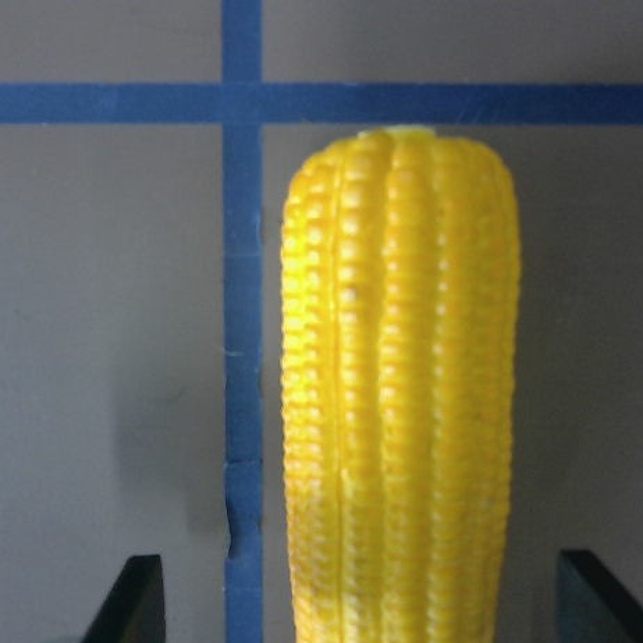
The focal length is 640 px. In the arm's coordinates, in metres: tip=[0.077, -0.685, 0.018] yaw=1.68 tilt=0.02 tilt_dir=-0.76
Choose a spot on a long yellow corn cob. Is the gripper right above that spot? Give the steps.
Long yellow corn cob: pixel (401, 253)
Spot straight below the gripper: (354, 567)
Gap right in the picture ≈ 0.007 m
Gap up in the picture ≈ 0.078 m
Picture right, in the arm's axes = (cos(yaw), sin(yaw)) = (cos(1.68), sin(1.68)) = (-0.109, 0.994)
Picture up, in the arm's axes = (-sin(yaw), cos(yaw)) = (-0.994, -0.109)
Move = gap right * picture right + gap up * picture up = 0.007 * (-0.109, 0.994) + 0.078 * (-0.994, -0.109) = (-0.078, -0.002) m
Goal = tip + move = (0.077, -0.685) + (-0.078, -0.002) = (-0.001, -0.687) m
Length of the move = sqrt((-0.078)^2 + (-0.002)^2) = 0.078 m
Lined up (within 0.02 m)? 0.078 >= 0.02, so no
